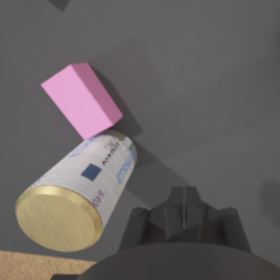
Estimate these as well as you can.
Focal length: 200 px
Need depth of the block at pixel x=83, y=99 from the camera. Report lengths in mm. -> 218 mm.
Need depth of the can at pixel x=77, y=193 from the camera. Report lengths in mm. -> 158 mm.
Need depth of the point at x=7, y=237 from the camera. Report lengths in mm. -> 390 mm.
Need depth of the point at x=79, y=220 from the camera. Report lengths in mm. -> 162 mm.
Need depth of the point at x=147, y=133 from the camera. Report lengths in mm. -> 255 mm.
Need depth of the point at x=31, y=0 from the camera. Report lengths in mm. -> 228 mm.
